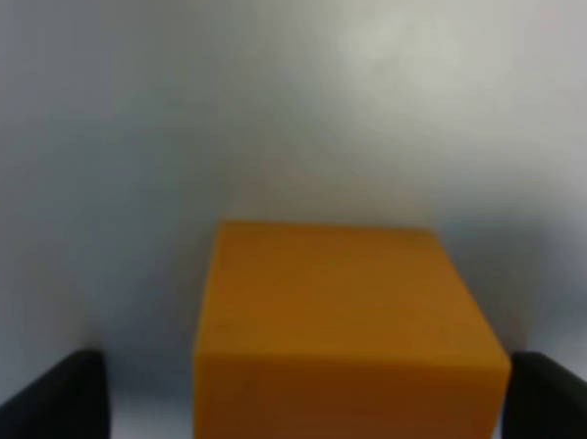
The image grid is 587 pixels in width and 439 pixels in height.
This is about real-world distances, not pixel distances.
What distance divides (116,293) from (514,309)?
3.60 inches

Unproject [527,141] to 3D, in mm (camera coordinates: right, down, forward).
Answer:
(48, -16, 122)

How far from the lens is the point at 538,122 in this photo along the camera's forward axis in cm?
12.0

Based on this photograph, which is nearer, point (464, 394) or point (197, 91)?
point (464, 394)

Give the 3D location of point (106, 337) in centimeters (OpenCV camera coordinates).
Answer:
(-4.3, 2.8, 13.9)

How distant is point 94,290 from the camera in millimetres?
134

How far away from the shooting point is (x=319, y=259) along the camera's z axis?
0.109 meters

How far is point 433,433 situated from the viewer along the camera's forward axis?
3.85 inches

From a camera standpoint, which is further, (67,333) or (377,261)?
(67,333)

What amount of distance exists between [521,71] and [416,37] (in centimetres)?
2.2

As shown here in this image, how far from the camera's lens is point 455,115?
0.119 m

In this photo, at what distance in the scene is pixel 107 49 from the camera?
11.3 centimetres

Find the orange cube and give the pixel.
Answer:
[343,313]

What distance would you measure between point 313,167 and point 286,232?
0.049 feet

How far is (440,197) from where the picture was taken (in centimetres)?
12.7

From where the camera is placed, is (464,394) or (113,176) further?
(113,176)

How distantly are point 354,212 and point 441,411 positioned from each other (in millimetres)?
47

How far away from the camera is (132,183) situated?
4.86 inches
